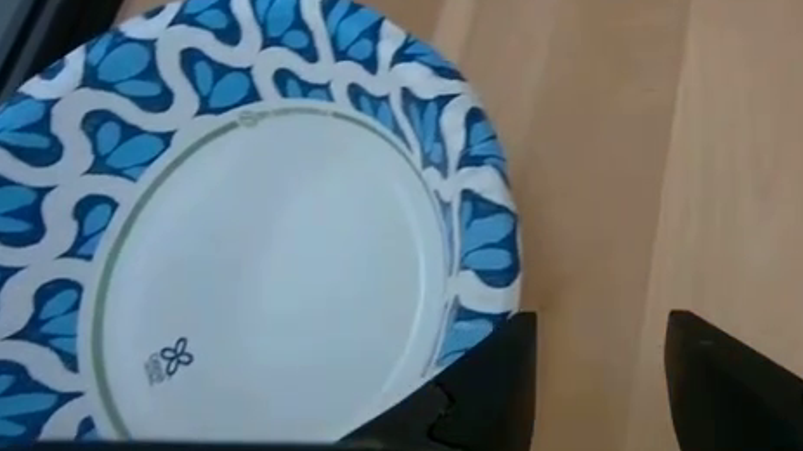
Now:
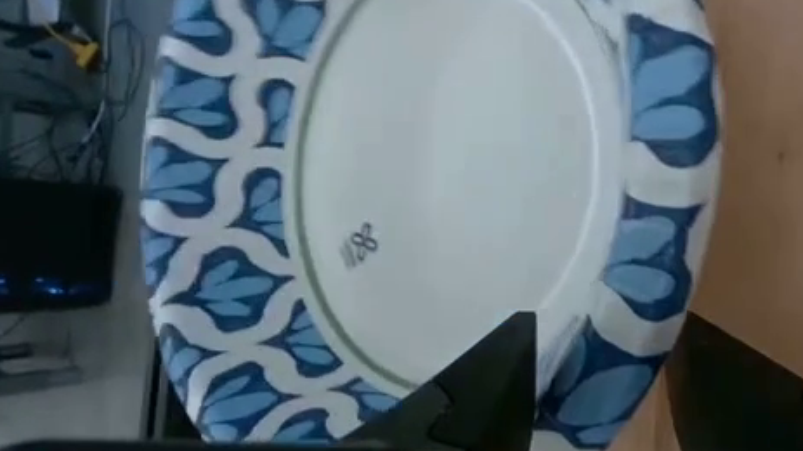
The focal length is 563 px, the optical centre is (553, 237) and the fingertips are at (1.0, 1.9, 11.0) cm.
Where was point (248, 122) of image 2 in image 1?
[57, 233]
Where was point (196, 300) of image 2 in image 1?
out of view
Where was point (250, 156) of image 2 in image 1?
[51, 267]
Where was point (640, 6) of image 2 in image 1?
[472, 185]
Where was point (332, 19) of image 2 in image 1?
[175, 150]
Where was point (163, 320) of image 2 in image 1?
out of view
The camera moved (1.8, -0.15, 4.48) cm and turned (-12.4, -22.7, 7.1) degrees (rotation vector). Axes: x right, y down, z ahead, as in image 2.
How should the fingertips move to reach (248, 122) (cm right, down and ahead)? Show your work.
In image 1: (57, 233)
Lens distortion: small
Without the rotation = (57, 233) rotated by (12.4, 22.7, -7.1) degrees = (355, 160)
Parallax in x = 355 − 248 = 107 px
Pixels from centre = 355 − 553 = -198 px
Depth = (focal length × move right − pixels from centre × move ahead) / parallax = (563 × 1.8 − (-198) × 4.48) / 107 = (1013.4 − (-887.04)) / 107 = 1900.44 / 107 = 17.8 cm
Right of the camera = (x − centre x) × depth / focal length = (248 − 553) × 17.8 / 563 = -9.6 cm
Down from the camera = (y − centre y) × depth / focal length = (122 − 237) × 17.8 / 563 = -3.6 cm
From the fingertips = (right, down, depth) − fingertips = (-9.6, -3.6, 17.8) − (1.0, 1.9, 11.0) = (-10.6, -5.5, 6.8) cm
Between the fingers? no
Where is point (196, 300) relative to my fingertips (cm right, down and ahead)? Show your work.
In image 1: out of view, so can't triangulate
Depth by eye ≈ 17.3 cm
Right of the camera = (x − centre x) × depth / focal length = (196 − 553) × 17.3 / 563 = -11.0 cm
Down from the camera = (y − centre y) × depth / focal length = (300 − 237) × 17.3 / 563 = 1.9 cm
From the fingertips = (right, down, depth) − fingertips = (-11.0, 1.9, 17.3) − (1.0, 1.9, 11.0) = (-12.0, 0.0, 6.3) cm
Between the fingers? no
